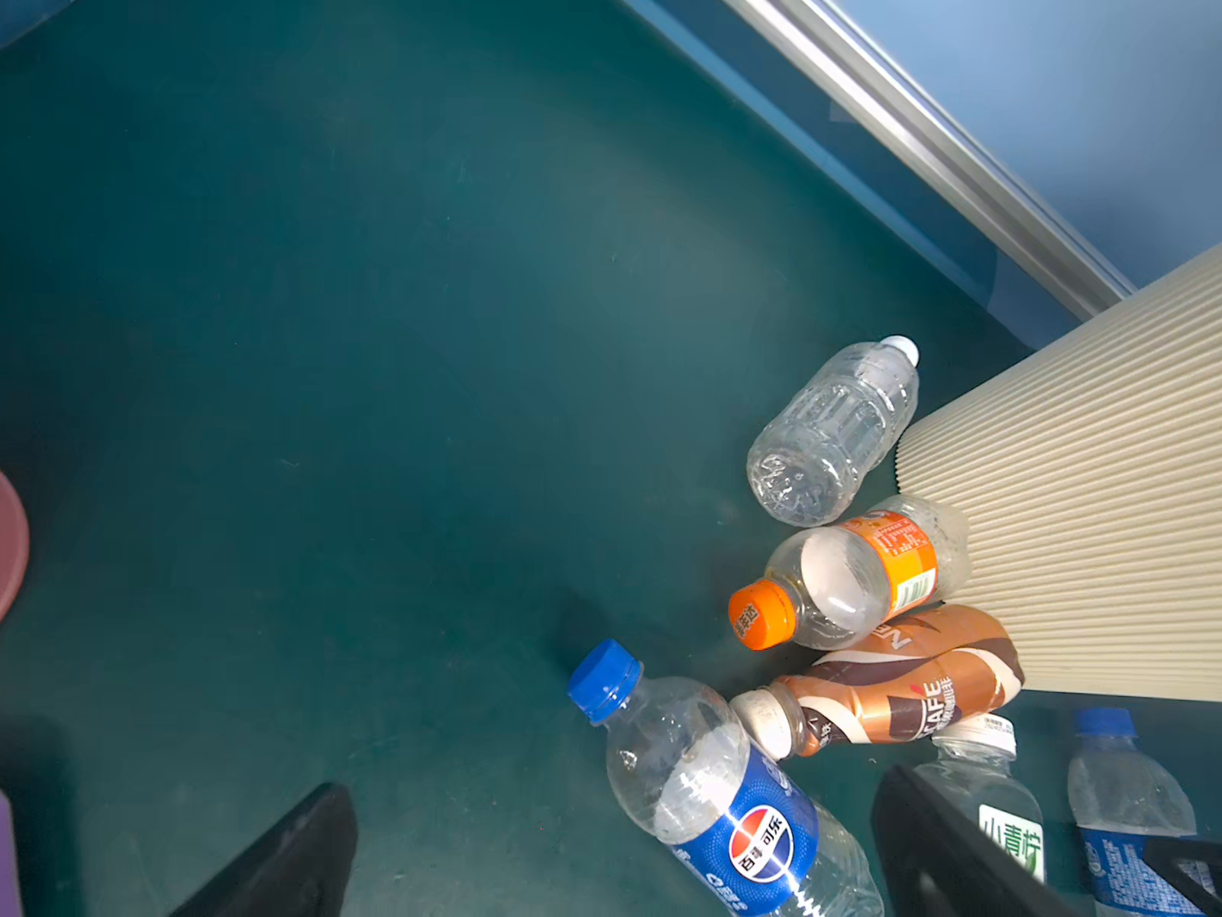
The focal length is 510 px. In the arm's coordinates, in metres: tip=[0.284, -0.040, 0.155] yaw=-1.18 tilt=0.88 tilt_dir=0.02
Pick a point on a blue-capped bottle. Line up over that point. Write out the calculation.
Blue-capped bottle: at (701, 788)
Going straight down, the gripper lands at: (464, 735)
Gap right in the picture ≈ 0.083 m
Gap up in the picture ≈ -0.017 m
Picture right, in the arm's axes = (cos(yaw), sin(yaw)) = (cos(-1.18), sin(-1.18)) = (0.381, -0.925)
Picture up, in the arm's axes = (-sin(yaw), cos(yaw)) = (0.925, 0.381)
Move = gap right × picture right + gap up × picture up = 0.083 × (0.381, -0.925) + (-0.017) × (0.925, 0.381) = (0.016, -0.083) m
Target = tip + move = (0.284, -0.040) + (0.016, -0.083) = (0.300, -0.123) m
Distance to move = √(0.016² + (-0.083)²) = 0.085 m
Lined up already (within 0.02 m)? 0.085 ≥ 0.02, so no
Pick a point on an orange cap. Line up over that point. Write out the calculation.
Orange cap: at (762, 609)
Going straight down, the gripper lands at: (464, 735)
Gap right in the picture ≈ 0.128 m
Gap up in the picture ≈ 0.050 m
Picture right, in the arm's axes = (cos(yaw), sin(yaw)) = (cos(-1.18), sin(-1.18)) = (0.381, -0.925)
Picture up, in the arm's axes = (-sin(yaw), cos(yaw)) = (0.925, 0.381)
Move = gap right × picture right + gap up × picture up = 0.128 × (0.381, -0.925) + 0.050 × (0.925, 0.381) = (0.095, -0.099) m
Target = tip + move = (0.284, -0.040) + (0.095, -0.099) = (0.379, -0.139) m
Distance to move = √(0.095² + (-0.099)²) = 0.137 m
Lined up already (within 0.02 m)? 0.137 ≥ 0.02, so no
